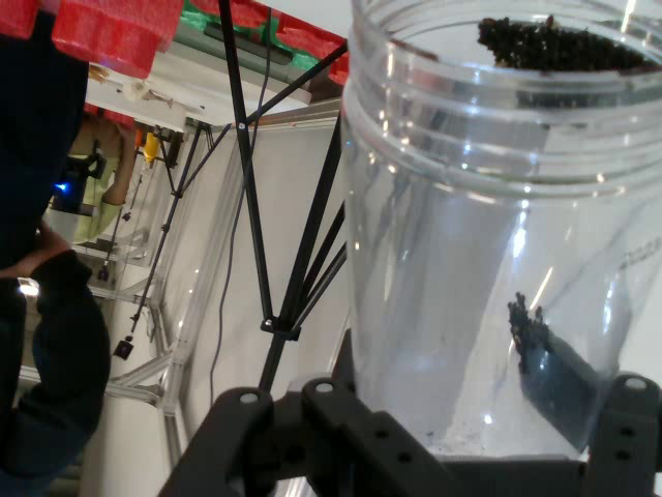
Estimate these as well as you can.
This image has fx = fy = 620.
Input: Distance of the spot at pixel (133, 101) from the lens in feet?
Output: About 7.3 feet.
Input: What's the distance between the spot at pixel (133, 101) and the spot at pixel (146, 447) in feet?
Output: About 6.8 feet apart.
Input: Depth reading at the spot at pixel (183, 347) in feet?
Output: It's about 11.6 feet away.
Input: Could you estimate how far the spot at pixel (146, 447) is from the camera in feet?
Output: The camera is 11.5 feet from the spot at pixel (146, 447).
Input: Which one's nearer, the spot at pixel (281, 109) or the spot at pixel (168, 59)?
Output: It looks like the spot at pixel (168, 59) is nearer.
